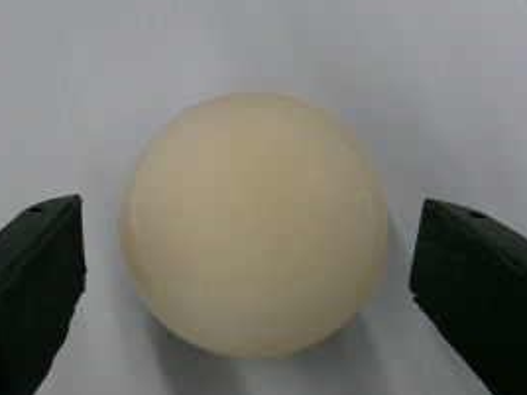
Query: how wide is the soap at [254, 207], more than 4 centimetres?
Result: yes
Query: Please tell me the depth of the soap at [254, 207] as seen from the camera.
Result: 9.9 centimetres.
